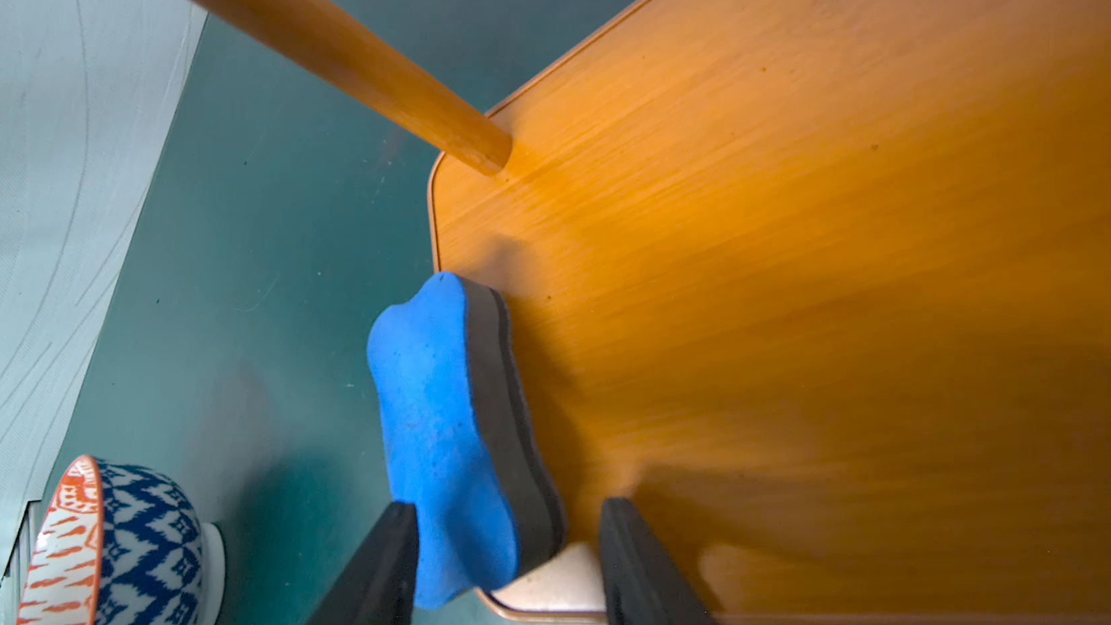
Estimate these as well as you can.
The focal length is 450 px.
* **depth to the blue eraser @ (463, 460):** 10.6 cm
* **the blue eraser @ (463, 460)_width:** 4.0 cm
